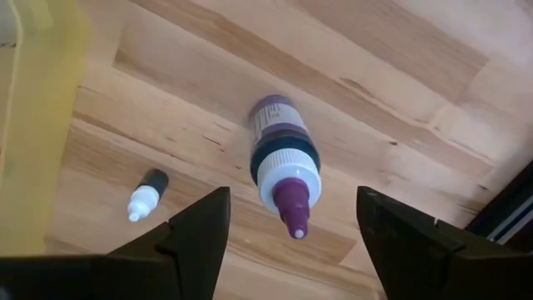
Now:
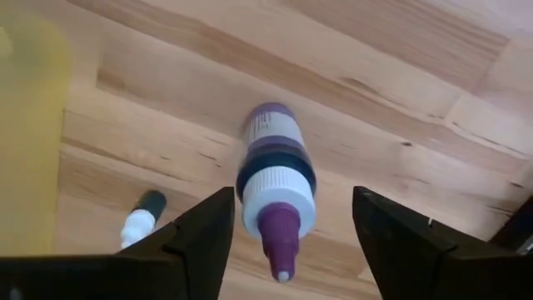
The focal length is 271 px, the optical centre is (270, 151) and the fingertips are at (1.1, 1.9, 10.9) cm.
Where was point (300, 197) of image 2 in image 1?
[310, 174]
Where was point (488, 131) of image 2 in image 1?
[464, 137]
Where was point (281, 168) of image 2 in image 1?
[294, 150]
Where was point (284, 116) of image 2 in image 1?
[290, 107]
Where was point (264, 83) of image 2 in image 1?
[272, 77]
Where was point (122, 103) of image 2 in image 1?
[136, 84]
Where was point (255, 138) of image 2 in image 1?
[267, 124]
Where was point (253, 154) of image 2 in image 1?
[267, 137]
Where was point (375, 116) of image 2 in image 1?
[367, 115]
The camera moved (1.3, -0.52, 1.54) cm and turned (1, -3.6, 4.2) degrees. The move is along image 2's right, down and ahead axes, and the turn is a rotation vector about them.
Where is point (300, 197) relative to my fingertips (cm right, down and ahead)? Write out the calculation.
Same point in image 1: (310, 174)
Lens distortion: small
Corrected for the turn = (310, 174) rotated by (-1, 3.6, -4.2) degrees = (329, 175)
Parallax in x = 329 - 300 = 29 px
Pixels from centre = 329 - 270 = 59 px
Depth = (focal length × move right - pixels from centre × move ahead) / parallax = (271 × 1.3 - 59 × 1.54) / 29 = (352.3 - 90.86) / 29 = 261.44 / 29 = 9.0 cm
Right of the camera = (x - centre x) × depth / focal length = (300 - 270) × 9.0 / 271 = 1.0 cm
Down from the camera = (y - centre y) × depth / focal length = (197 - 151) × 9.0 / 271 = 1.5 cm
Offset = (right, down, depth) - fingertips = (1.0, 1.5, 9.0) - (1.1, 1.9, 10.9) = (-0.1, -0.4, -1.9) cm
If I closed now, would that point be between the fingertips? yes
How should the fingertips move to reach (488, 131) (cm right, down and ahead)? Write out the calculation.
Same point in image 1: (464, 137)
Lens distortion: small
Corrected for the turn = (464, 137) rotated by (-1, 3.6, -4.2) degrees = (489, 126)
Parallax in y = 126 - 131 = -5 px, too small to triangulate
Estimated depth ≈ 19.5 cm
Right of the camera ≈ 15.9 cm
Down from the camera ≈ -1.5 cm
Offset = (right, down, depth) - fingertips = (15.9, -1.5, 19.5) - (1.1, 1.9, 10.9) = (14.8, -3.4, 8.6) cm
If I closed now, would that point be between the fingertips? no
